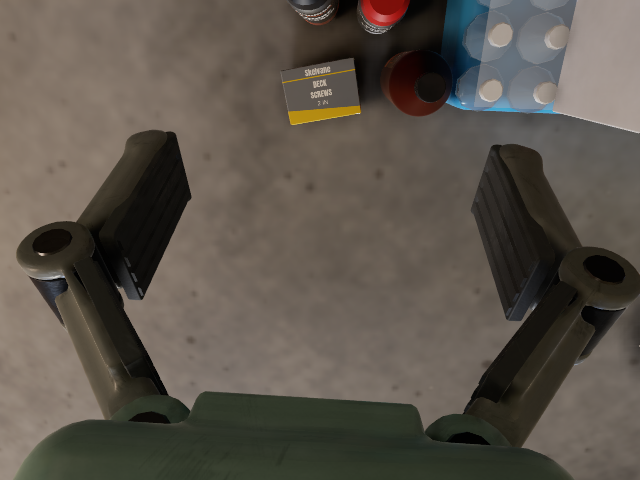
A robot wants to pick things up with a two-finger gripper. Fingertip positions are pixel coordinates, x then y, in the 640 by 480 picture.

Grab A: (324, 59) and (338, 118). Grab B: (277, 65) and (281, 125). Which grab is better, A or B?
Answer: A

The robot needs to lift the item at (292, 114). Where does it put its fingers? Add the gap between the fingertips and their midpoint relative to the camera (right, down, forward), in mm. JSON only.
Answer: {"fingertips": [[317, 60], [327, 120]], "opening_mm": 90, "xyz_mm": [4, -232, 697]}

